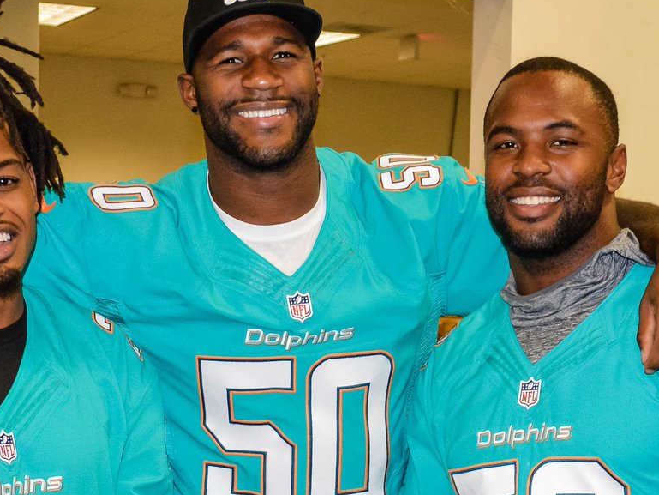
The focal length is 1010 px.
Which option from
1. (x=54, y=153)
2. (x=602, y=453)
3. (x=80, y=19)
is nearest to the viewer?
(x=602, y=453)

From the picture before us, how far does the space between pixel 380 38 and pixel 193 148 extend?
2.57 m

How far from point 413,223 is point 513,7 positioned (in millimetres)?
1932

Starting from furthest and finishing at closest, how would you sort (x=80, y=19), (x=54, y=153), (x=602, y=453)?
1. (x=80, y=19)
2. (x=54, y=153)
3. (x=602, y=453)

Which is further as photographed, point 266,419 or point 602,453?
point 266,419

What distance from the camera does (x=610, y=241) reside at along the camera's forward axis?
169 cm

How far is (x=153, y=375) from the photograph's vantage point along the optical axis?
1.77m

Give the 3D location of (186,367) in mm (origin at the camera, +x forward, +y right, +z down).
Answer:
(1887, -270, 227)

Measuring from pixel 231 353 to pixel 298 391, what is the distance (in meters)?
0.14

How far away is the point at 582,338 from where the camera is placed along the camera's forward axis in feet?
5.25

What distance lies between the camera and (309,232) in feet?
6.48

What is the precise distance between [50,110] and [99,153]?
64 centimetres

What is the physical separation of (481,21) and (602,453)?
257 cm

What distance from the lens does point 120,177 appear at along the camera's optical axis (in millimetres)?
9967

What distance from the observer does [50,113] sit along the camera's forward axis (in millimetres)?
9419

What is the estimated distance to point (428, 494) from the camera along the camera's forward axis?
174 centimetres

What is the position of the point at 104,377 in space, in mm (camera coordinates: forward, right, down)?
(1671, -377, 219)

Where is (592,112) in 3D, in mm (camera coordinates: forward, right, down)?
(1676, 431, -221)

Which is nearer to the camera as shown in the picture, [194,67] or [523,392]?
[523,392]

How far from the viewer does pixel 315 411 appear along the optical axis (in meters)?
1.87

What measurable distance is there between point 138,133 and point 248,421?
27.6 ft

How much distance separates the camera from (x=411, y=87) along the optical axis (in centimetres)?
1162

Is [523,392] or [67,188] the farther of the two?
[67,188]
